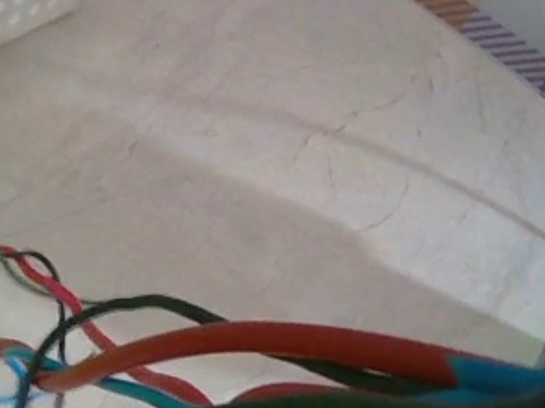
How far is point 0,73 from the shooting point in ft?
1.30

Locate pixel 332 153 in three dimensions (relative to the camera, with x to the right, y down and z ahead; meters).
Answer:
(0.037, -0.032, 0.460)

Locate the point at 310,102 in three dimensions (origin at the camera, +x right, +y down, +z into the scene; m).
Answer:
(0.024, -0.067, 0.481)

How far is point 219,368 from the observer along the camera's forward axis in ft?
1.13

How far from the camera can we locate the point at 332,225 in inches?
16.69

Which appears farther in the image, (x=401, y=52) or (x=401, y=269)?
(x=401, y=52)

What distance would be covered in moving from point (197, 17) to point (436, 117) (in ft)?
0.59

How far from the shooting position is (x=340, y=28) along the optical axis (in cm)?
54.2

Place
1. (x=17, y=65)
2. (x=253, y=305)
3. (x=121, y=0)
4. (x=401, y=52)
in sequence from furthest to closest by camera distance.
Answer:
1. (x=401, y=52)
2. (x=121, y=0)
3. (x=17, y=65)
4. (x=253, y=305)

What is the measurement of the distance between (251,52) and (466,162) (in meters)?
0.16

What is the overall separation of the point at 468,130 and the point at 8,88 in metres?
0.31

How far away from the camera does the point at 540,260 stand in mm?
471

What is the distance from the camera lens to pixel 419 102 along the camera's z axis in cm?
52.4

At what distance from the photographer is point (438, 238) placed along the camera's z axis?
1.476ft

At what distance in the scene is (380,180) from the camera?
46.1 cm

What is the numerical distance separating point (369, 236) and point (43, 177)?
0.19 metres

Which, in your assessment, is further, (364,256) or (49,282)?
(364,256)

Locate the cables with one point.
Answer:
[186,338]
